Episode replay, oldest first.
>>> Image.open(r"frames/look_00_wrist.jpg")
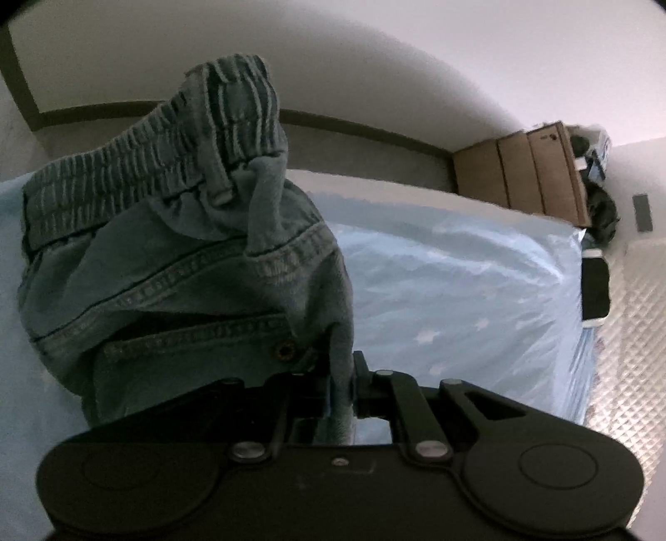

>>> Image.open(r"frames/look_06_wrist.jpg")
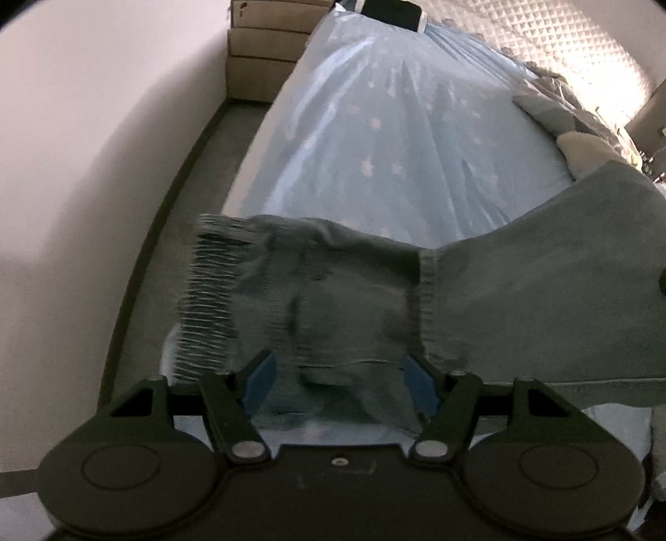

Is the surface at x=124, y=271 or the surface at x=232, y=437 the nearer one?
surface at x=232, y=437
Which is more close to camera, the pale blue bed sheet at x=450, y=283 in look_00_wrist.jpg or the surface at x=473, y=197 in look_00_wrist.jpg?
pale blue bed sheet at x=450, y=283 in look_00_wrist.jpg
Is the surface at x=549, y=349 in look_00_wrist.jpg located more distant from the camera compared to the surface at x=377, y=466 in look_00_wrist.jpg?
yes
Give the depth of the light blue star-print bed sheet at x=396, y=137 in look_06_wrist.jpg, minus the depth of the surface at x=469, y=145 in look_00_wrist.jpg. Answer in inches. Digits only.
-23.9
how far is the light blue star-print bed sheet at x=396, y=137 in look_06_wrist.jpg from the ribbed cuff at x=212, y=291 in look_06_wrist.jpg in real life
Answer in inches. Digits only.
17.2
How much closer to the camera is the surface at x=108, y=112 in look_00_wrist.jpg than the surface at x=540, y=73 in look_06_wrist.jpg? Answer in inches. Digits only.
16.5
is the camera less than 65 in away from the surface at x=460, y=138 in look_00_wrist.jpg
yes
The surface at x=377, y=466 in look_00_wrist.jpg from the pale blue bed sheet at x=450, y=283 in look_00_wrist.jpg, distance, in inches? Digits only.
15.0
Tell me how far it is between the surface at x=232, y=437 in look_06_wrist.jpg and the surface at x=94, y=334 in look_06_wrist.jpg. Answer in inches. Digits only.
33.5
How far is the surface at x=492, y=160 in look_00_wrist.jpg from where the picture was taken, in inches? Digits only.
42.1
